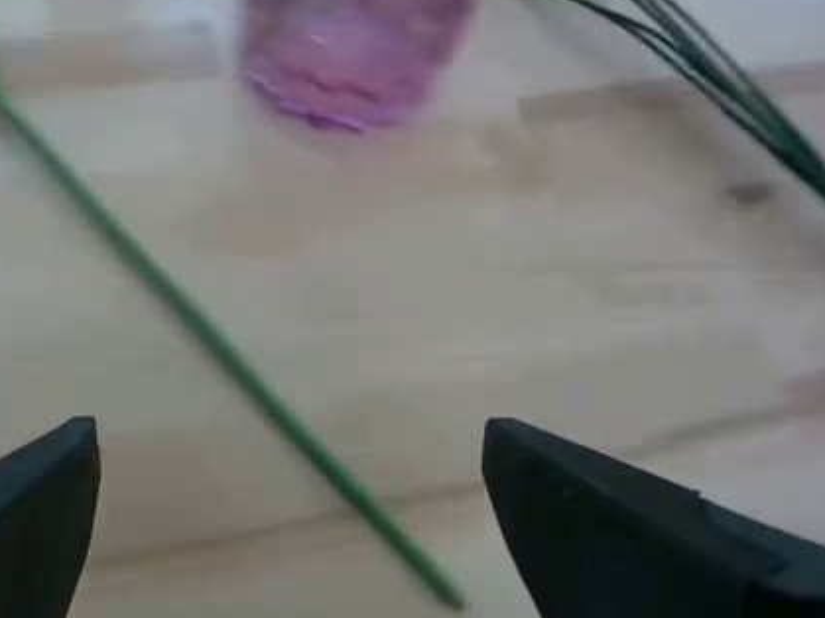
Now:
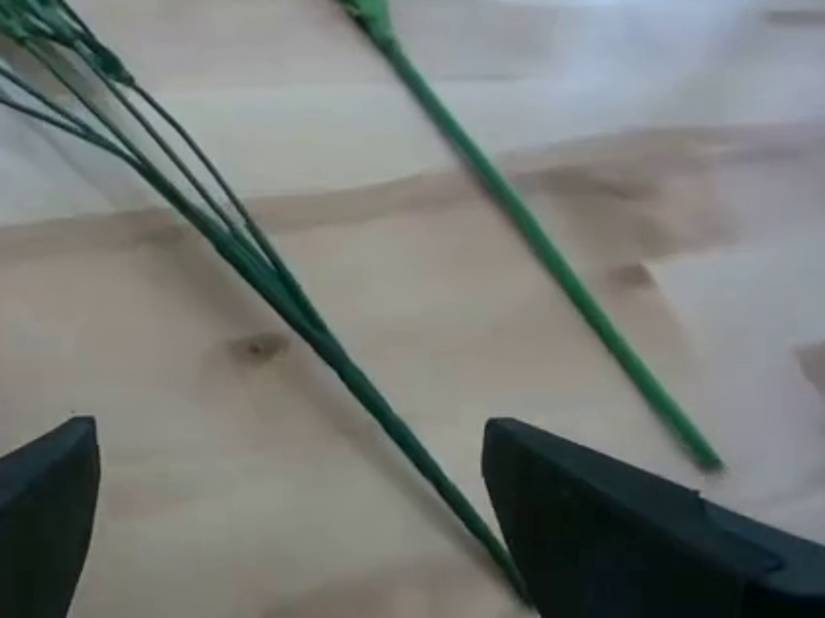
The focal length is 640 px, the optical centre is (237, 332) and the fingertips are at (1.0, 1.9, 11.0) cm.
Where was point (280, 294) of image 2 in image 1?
[788, 145]
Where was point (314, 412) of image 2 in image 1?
[802, 245]
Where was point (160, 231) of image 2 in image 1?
[664, 97]
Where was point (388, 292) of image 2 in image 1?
out of view
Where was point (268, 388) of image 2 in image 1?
[760, 226]
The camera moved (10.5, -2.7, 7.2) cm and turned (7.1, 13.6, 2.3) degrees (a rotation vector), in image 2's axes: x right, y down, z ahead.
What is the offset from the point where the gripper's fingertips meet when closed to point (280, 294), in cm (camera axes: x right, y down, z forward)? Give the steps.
Match in image 1: (788, 145)
Lens distortion: small
With the camera's turn undone = (788, 145) rotated by (-7.1, -13.6, -2.3) degrees = (550, 234)
Parallax in x = 550 - 280 = 270 px
Pixels from centre = 550 - 237 = 313 px
Depth = (focal length × move right - pixels from centre × move ahead) / parallax = (640 × 10.5 - 313 × 7.2) / 270 = (6720 - 2253.6) / 270 = 4466.4 / 270 = 16.5 cm
Right of the camera = (x - centre x) × depth / focal length = (280 - 237) × 16.5 / 640 = 1.1 cm
Down from the camera = (y - centre y) × depth / focal length = (294 - 332) × 16.5 / 640 = -1.0 cm
From the fingertips = (right, down, depth) - fingertips = (1.1, -1.0, 16.5) - (1.0, 1.9, 11.0) = (0.1, -2.9, 5.5) cm
Between the fingers? no
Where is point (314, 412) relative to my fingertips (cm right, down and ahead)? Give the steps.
Match in image 1: (802, 245)
Lens distortion: small
With the camera's turn undone = (802, 245) rotated by (-7.1, -13.6, -2.3) degrees = (570, 316)
Parallax in x = 570 - 314 = 256 px
Pixels from centre = 570 - 237 = 333 px
Depth = (focal length × move right - pixels from centre × move ahead) / parallax = (640 × 10.5 - 333 × 7.2) / 256 = (6720 - 2397.6) / 256 = 4322.4 / 256 = 16.9 cm
Right of the camera = (x - centre x) × depth / focal length = (314 - 237) × 16.9 / 640 = 2.0 cm
Down from the camera = (y - centre y) × depth / focal length = (412 - 332) × 16.9 / 640 = 2.1 cm
From the fingertips = (right, down, depth) - fingertips = (2.0, 2.1, 16.9) - (1.0, 1.9, 11.0) = (1.0, 0.2, 5.9) cm
Between the fingers? no
